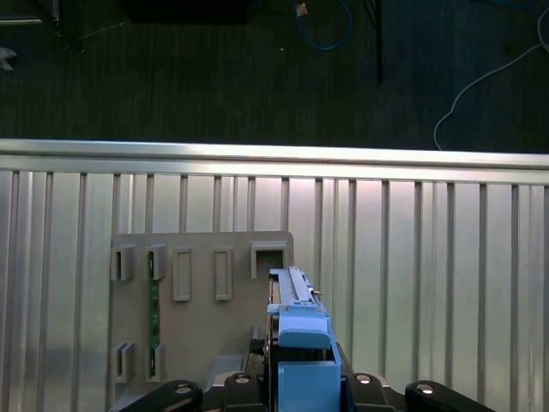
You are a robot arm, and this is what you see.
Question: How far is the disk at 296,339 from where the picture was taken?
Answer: Depth: 11.3 centimetres.

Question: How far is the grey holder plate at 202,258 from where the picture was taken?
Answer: Depth: 38.4 centimetres.

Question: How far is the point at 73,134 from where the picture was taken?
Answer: Depth: 121.1 centimetres.

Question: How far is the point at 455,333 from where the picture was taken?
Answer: Depth: 40.1 centimetres.

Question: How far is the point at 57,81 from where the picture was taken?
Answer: Depth: 122.0 centimetres.

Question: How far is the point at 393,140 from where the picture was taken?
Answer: Depth: 124.1 centimetres.

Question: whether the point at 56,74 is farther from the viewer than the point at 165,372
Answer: yes

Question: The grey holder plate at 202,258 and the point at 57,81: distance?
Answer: Approximately 121.4 centimetres.

